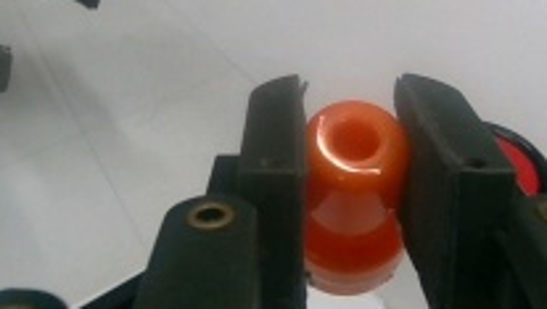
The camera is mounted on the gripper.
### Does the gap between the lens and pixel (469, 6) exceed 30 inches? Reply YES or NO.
NO

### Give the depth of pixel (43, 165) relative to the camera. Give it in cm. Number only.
29.3

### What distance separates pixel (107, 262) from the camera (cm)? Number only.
24.0

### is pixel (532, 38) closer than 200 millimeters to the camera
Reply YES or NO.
NO

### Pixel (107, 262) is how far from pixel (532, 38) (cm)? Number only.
25.2

